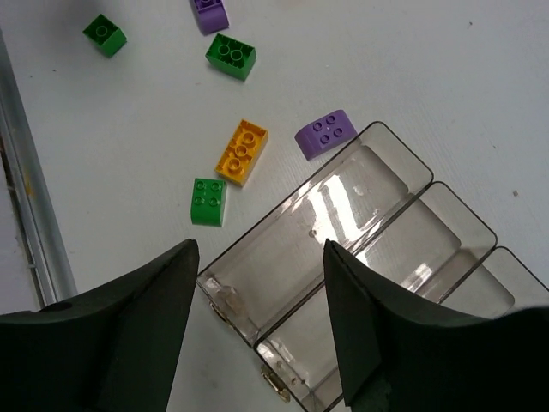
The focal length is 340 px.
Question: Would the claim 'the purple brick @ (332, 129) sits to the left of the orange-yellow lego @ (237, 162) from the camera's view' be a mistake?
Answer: Yes.

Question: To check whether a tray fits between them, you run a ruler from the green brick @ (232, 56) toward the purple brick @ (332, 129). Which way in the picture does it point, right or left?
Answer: Right.

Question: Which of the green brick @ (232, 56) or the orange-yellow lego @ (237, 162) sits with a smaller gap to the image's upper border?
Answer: The green brick.

